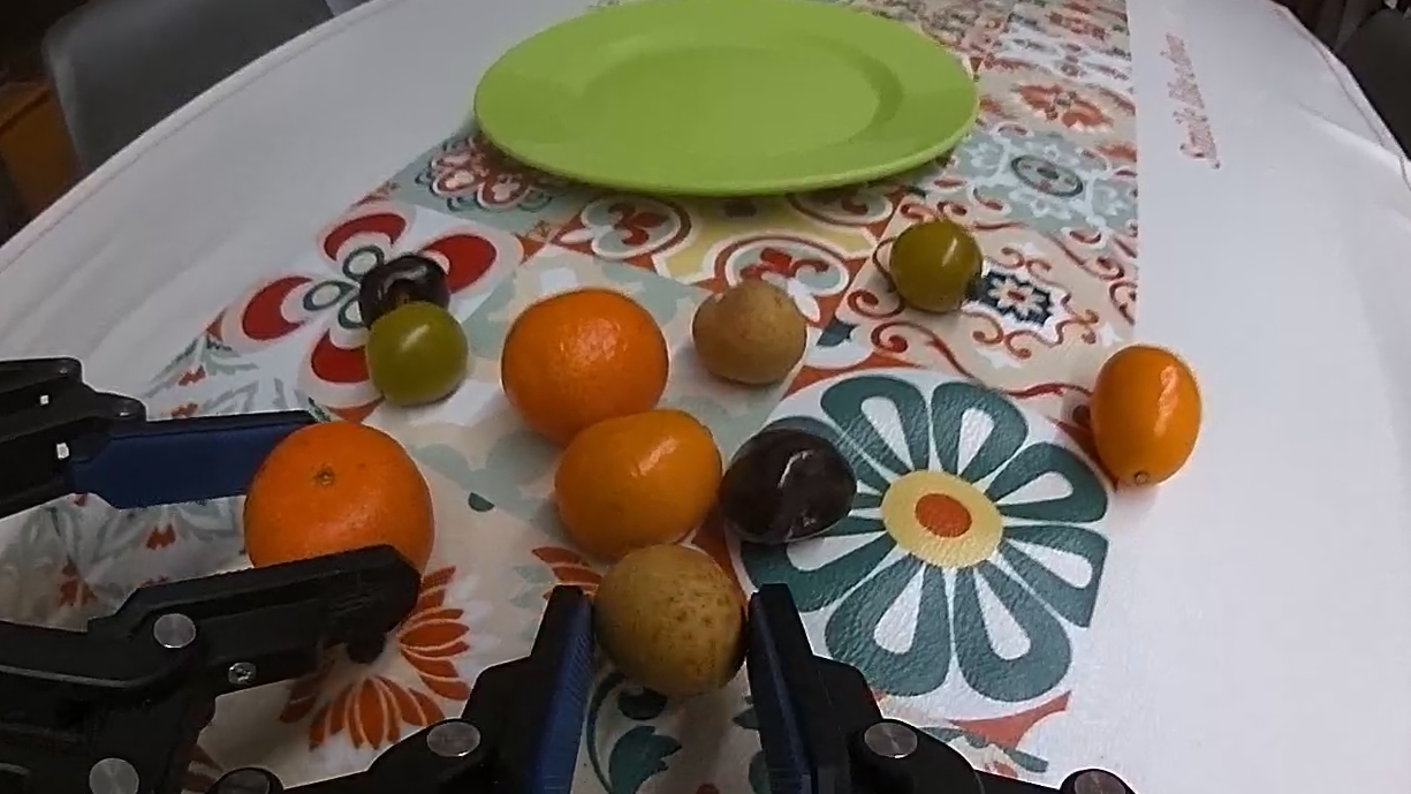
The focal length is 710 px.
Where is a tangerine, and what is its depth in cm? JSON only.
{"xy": [1148, 402], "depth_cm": 14.6}
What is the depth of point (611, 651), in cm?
12.2
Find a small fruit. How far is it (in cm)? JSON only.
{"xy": [636, 481], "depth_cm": 14.2}
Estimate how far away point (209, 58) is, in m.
0.663
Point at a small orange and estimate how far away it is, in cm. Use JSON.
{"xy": [335, 485], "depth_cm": 12.2}
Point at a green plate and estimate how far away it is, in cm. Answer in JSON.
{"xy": [700, 96], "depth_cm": 29.6}
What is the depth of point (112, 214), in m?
0.311
